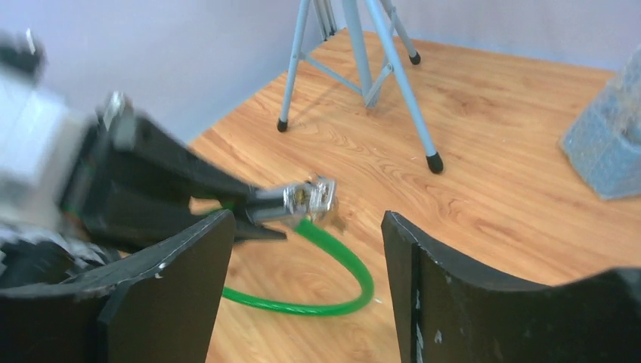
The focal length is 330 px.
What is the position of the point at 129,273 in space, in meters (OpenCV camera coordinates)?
(-0.046, 0.023, 0.079)

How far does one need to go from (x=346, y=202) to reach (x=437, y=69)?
13.17 inches

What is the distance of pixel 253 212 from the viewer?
20.7 cm

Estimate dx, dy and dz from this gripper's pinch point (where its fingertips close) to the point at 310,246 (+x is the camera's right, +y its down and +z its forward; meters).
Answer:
(-0.003, 0.071, 0.281)

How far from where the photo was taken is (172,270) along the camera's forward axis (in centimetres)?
8.9

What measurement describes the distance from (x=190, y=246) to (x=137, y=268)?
0.020m

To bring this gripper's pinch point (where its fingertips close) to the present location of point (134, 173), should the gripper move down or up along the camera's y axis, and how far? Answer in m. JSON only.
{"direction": "up", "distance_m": 0.021}

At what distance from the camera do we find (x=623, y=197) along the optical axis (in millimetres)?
355

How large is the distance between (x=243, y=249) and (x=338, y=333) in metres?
0.181

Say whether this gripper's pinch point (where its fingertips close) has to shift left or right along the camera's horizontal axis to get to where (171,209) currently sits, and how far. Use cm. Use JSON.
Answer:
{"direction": "left", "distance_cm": 7.6}

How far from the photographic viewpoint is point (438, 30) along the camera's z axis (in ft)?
2.161

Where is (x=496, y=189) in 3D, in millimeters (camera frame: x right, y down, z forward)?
(226, 12, 407)

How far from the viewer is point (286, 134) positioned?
608 millimetres

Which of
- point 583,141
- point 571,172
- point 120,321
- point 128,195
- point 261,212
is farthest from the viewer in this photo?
point 571,172

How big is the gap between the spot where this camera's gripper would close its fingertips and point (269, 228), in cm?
8.3

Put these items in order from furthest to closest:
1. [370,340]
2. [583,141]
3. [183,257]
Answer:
1. [583,141]
2. [370,340]
3. [183,257]

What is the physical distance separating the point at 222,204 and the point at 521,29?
590mm

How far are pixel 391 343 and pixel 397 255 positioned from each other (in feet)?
0.843

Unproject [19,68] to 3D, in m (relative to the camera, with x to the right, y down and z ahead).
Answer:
(-0.105, -0.039, 0.113)

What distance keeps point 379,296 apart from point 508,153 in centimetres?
26.3

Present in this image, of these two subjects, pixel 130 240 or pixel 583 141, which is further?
pixel 583 141

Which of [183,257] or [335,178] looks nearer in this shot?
[183,257]

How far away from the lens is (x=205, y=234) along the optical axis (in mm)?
112

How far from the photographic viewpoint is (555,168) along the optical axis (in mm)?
402

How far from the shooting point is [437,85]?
0.578m

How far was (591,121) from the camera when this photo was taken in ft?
1.168

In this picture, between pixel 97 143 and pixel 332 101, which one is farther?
pixel 332 101
